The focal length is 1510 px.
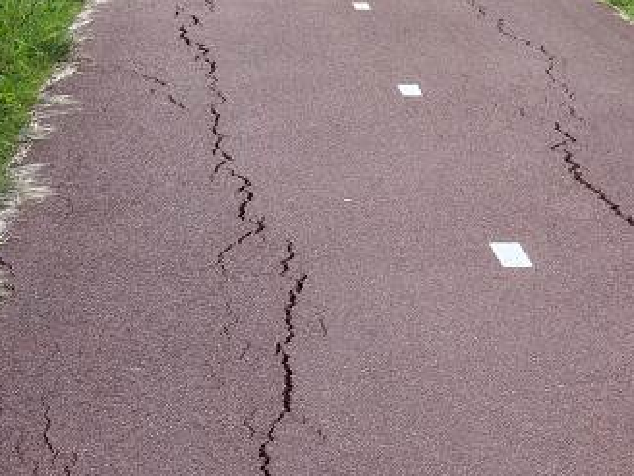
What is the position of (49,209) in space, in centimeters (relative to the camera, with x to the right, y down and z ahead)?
(-117, -12, 668)

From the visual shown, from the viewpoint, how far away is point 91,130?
8.00 meters

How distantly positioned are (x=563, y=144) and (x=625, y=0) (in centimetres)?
461

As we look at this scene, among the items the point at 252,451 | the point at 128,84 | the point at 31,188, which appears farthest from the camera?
the point at 128,84

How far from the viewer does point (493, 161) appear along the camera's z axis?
755 centimetres

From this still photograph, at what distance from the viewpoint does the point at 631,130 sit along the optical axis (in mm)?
8206

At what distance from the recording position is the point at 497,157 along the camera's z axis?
7.62m

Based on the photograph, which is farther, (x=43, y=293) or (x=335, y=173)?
(x=335, y=173)

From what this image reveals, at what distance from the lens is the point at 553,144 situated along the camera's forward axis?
7.91 m

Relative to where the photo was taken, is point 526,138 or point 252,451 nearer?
point 252,451

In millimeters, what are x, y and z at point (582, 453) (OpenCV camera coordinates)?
(784, 636, 4443)

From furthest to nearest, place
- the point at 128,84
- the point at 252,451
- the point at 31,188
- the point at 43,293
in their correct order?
the point at 128,84, the point at 31,188, the point at 43,293, the point at 252,451

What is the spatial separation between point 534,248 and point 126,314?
179 cm

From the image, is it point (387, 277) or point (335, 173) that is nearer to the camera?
point (387, 277)

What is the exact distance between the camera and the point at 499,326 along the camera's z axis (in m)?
5.44

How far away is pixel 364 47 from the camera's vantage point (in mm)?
10268

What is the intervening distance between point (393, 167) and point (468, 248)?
1.24m

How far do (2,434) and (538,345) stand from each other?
186 cm

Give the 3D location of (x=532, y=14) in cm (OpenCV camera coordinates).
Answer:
(169, -175, 1173)

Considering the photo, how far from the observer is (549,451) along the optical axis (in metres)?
4.46

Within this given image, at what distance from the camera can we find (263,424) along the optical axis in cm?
462

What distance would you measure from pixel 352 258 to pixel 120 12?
575 cm

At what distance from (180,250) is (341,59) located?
3.97 metres
